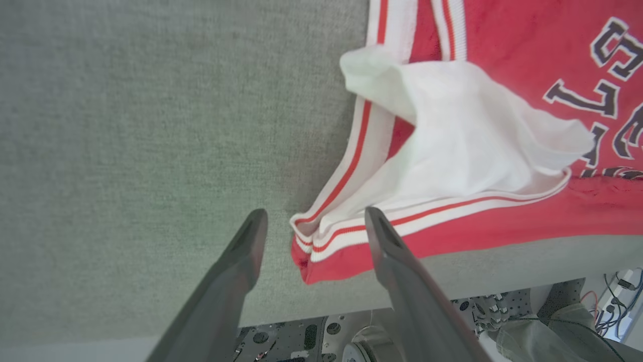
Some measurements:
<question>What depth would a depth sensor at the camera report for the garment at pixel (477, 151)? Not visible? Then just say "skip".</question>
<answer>0.120 m</answer>
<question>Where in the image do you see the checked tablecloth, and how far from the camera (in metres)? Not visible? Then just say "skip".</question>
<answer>skip</answer>
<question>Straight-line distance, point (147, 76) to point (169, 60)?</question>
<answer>0.011 m</answer>
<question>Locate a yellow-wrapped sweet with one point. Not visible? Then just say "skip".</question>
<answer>skip</answer>
